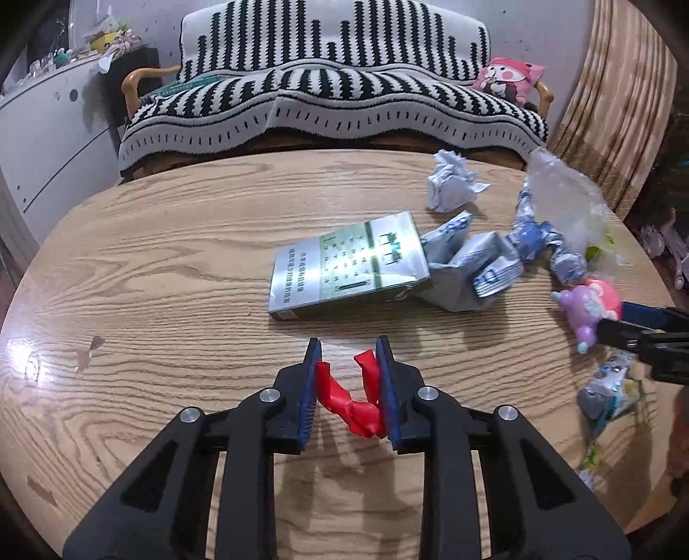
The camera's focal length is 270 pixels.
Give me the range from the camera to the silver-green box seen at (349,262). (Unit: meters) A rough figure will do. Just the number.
0.16

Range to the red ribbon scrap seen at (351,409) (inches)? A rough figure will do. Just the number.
4

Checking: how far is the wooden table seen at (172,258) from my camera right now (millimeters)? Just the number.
200

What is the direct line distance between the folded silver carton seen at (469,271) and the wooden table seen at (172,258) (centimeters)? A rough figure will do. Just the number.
24

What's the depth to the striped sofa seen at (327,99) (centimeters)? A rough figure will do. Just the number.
63

